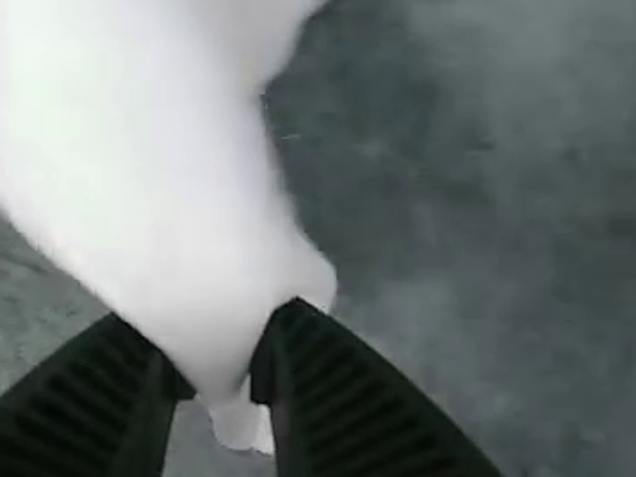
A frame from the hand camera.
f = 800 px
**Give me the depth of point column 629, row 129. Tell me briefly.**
The depth is 22.1 cm.

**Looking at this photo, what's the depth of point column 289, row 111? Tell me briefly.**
About 20.6 cm from the camera.

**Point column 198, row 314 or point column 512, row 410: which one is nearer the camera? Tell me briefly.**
Point column 198, row 314 is closest.

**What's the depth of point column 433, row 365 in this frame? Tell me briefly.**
Estimated at 24.2 cm.

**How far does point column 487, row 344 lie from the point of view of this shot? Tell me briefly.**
It's about 24.2 cm away.

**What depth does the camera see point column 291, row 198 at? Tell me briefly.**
The camera is 21.6 cm from point column 291, row 198.

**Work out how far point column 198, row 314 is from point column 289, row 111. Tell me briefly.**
Looks like 9.5 cm.

